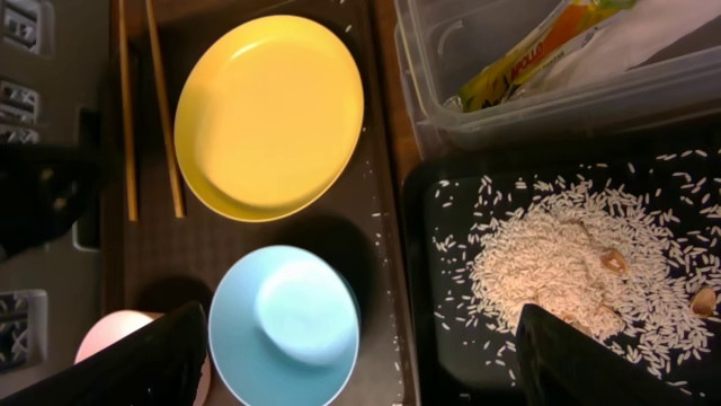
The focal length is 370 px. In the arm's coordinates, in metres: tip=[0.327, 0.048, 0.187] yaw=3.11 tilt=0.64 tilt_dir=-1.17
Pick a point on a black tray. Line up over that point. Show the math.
Black tray: pixel (456, 379)
Spot straight below the gripper: (434, 284)
Offset right in the picture ≈ 0.014 m
Offset up in the picture ≈ -0.069 m
Picture right, in the arm's axes = (cos(yaw), sin(yaw)) = (cos(3.11), sin(3.11)) = (-1.000, 0.032)
Picture up, in the arm's axes = (-sin(yaw), cos(yaw)) = (-0.032, -1.000)
Move = offset right · picture right + offset up · picture up = 0.014 · (-1.000, 0.032) + (-0.069) · (-0.032, -1.000) = (-0.012, 0.069) m
Goal = tip + move = (0.327, 0.048) + (-0.012, 0.069) = (0.315, 0.117) m
Distance to move = √((-0.012)² + 0.069²) = 0.070 m
Lined up to begin with (within 0.02 m)? 0.070 ≥ 0.02, so no
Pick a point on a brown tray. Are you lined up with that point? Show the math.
Brown tray: pixel (169, 255)
Spot straight below the gripper: (434, 284)
Offset right in the picture ≈ -0.249 m
Offset up in the picture ≈ 0.020 m
Picture right, in the arm's axes = (cos(yaw), sin(yaw)) = (cos(3.11), sin(3.11)) = (-1.000, 0.032)
Picture up, in the arm's axes = (-sin(yaw), cos(yaw)) = (-0.032, -1.000)
Move = offset right · picture right + offset up · picture up = -0.249 · (-1.000, 0.032) + 0.020 · (-0.032, -1.000) = (0.248, -0.028) m
Goal = tip + move = (0.327, 0.048) + (0.248, -0.028) = (0.575, 0.020) m
Distance to move = √(0.248² + (-0.028)²) = 0.250 m
Lined up (within 0.02 m)? 0.250 ≥ 0.02, so no
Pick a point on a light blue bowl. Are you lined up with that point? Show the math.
Light blue bowl: pixel (284, 325)
Spot straight below the gripper: (434, 284)
Offset right in the picture ≈ -0.123 m
Offset up in the picture ≈ -0.037 m
Picture right, in the arm's axes = (cos(yaw), sin(yaw)) = (cos(3.11), sin(3.11)) = (-1.000, 0.032)
Picture up, in the arm's axes = (-sin(yaw), cos(yaw)) = (-0.032, -1.000)
Move = offset right · picture right + offset up · picture up = -0.123 · (-1.000, 0.032) + (-0.037) · (-0.032, -1.000) = (0.124, 0.033) m
Goal = tip + move = (0.327, 0.048) + (0.124, 0.033) = (0.451, 0.081) m
Distance to move = √(0.124² + 0.033²) = 0.128 m
Lined up (within 0.02 m)? 0.128 ≥ 0.02, so no
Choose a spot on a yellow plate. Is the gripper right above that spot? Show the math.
Yellow plate: pixel (268, 116)
Spot straight below the gripper: (434, 284)
Offset right in the picture ≈ -0.144 m
Offset up in the picture ≈ 0.146 m
Picture right, in the arm's axes = (cos(yaw), sin(yaw)) = (cos(3.11), sin(3.11)) = (-1.000, 0.032)
Picture up, in the arm's axes = (-sin(yaw), cos(yaw)) = (-0.032, -1.000)
Move = offset right · picture right + offset up · picture up = -0.144 · (-1.000, 0.032) + 0.146 · (-0.032, -1.000) = (0.139, -0.151) m
Goal = tip + move = (0.327, 0.048) + (0.139, -0.151) = (0.466, -0.103) m
Distance to move = √(0.139² + (-0.151)²) = 0.205 m
Lined up (within 0.02 m)? 0.205 ≥ 0.02, so no
